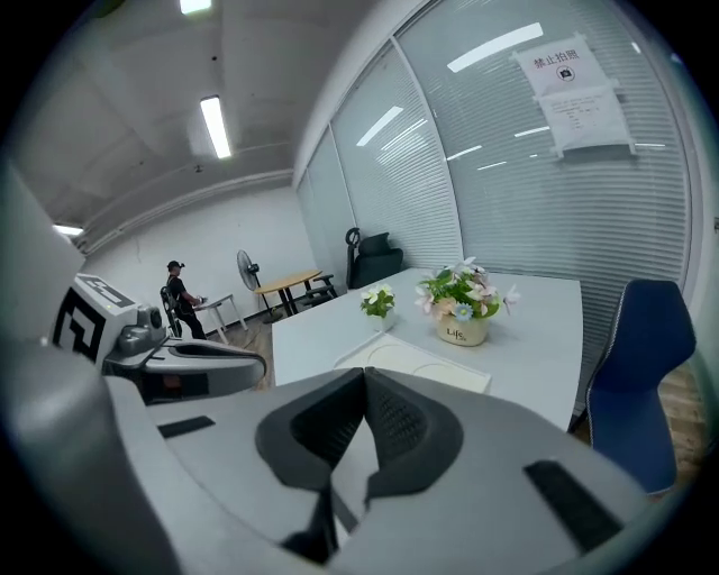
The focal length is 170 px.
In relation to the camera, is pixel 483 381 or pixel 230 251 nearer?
pixel 483 381

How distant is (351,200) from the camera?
1650 mm

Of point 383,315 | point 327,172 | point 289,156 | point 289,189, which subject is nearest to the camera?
point 383,315

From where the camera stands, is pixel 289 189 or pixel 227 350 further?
pixel 289 189

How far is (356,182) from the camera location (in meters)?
1.45

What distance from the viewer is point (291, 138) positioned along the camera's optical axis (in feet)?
8.17

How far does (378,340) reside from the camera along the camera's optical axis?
1.197ft

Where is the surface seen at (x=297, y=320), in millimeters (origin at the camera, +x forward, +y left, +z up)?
(798, 320, -172)

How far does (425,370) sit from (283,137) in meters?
4.05

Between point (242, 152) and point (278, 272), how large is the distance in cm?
253.9

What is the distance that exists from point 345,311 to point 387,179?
1.02 meters

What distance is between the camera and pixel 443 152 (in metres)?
0.71

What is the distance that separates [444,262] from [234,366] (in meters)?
1.08

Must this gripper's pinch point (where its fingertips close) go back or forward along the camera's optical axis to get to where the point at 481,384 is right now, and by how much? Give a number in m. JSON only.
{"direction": "forward", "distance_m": 0.080}

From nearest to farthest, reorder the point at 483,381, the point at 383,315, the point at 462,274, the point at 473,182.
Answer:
1. the point at 483,381
2. the point at 462,274
3. the point at 383,315
4. the point at 473,182

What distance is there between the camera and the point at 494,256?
2.351 ft

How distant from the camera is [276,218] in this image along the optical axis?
3.37 metres

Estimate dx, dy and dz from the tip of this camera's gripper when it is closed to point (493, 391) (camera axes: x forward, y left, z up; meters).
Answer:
(0.119, -0.240, -0.134)

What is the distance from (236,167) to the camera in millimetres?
2537

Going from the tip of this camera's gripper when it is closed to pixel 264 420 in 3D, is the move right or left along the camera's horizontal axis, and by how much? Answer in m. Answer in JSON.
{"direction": "left", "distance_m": 0.028}

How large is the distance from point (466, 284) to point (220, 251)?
4215 millimetres

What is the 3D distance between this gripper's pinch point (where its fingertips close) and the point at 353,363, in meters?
0.23

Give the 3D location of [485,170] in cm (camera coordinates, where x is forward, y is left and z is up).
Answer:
(59.1, -57.4, 53.7)

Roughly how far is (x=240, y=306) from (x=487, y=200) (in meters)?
4.20

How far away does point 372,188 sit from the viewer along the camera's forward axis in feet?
4.29

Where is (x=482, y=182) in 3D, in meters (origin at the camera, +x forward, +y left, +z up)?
(0.632, -0.572, 0.491)
